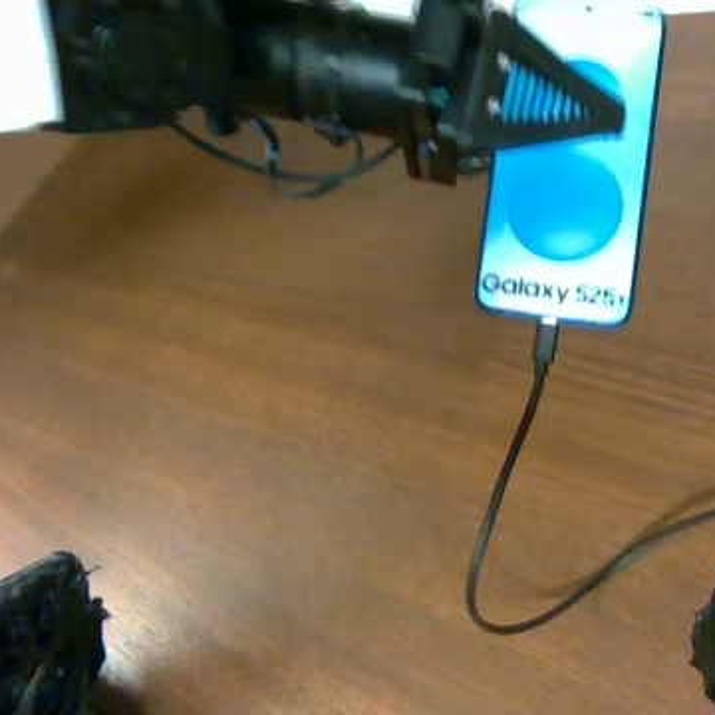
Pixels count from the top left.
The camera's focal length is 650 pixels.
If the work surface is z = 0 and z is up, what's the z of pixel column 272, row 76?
0.253 m

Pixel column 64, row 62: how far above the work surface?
0.312 m

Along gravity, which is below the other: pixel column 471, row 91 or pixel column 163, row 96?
pixel column 471, row 91

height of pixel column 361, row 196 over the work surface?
0.000 m

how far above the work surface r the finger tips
0.304 m

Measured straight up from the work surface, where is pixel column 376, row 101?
0.232 m

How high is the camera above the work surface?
0.395 m

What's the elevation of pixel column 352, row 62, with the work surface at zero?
0.249 m

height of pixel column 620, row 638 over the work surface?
0.000 m

